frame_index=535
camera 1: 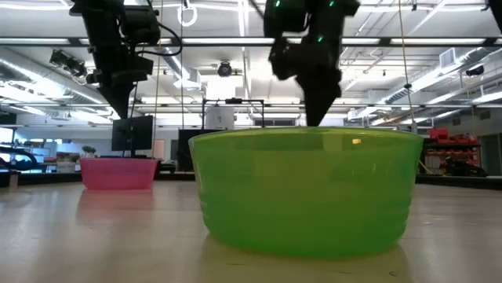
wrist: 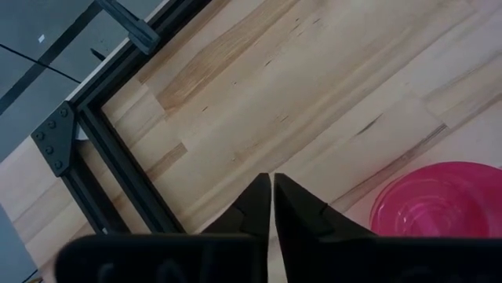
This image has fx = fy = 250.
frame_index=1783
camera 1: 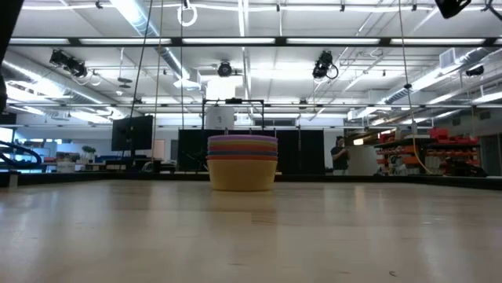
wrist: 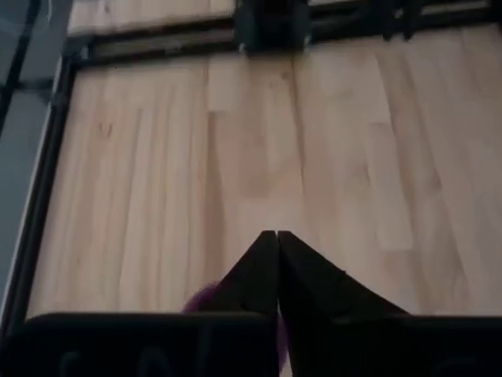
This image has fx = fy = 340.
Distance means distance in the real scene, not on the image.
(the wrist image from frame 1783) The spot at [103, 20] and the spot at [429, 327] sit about 0.796 m from each other.
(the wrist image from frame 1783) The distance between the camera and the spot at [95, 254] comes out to 0.476 m.
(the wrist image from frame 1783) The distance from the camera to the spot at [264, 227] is 0.464 m.
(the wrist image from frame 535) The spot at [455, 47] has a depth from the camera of 0.220 m.
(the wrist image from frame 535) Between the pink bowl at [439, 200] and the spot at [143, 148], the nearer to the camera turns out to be the pink bowl at [439, 200].
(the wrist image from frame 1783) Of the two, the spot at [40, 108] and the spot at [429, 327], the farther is the spot at [40, 108].
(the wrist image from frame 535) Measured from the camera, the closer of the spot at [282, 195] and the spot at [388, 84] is the spot at [282, 195].
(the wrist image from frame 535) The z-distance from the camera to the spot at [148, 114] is 0.282 m.
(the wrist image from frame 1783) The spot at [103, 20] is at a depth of 0.676 m.
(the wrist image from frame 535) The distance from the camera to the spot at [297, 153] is 0.247 m.
